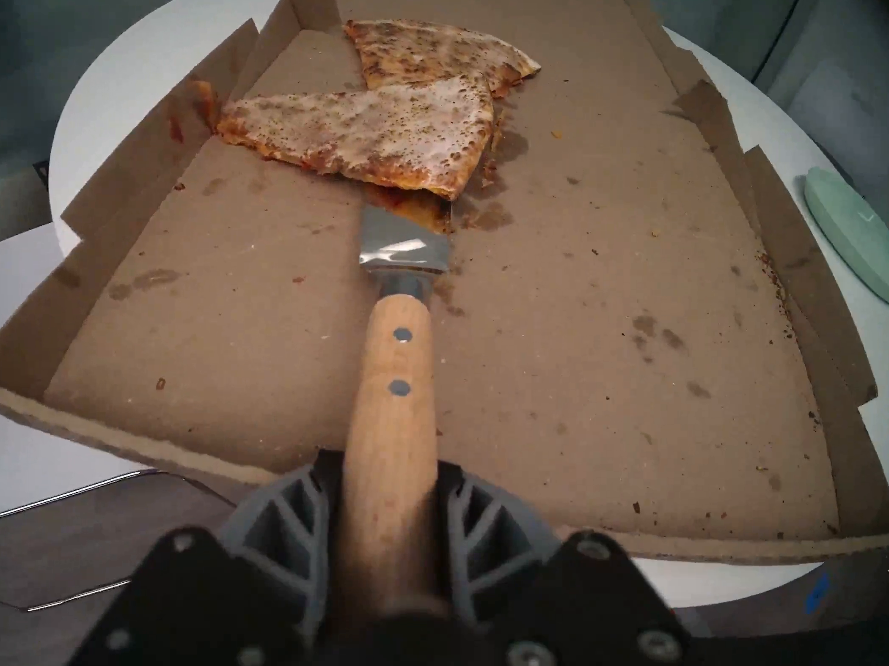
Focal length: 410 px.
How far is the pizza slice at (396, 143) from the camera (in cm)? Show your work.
Real size ≈ 13.8 cm
Endpoints: (270, 158), (491, 133)
Apparent size = √((491 - 270)² + (158 - 133)²) = 222 px
Distance = focal length · real size / apparent size = 410 · 13.8 / 222 = 25.5 cm
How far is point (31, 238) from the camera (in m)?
0.53
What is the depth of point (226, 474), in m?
0.12
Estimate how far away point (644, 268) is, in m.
0.24
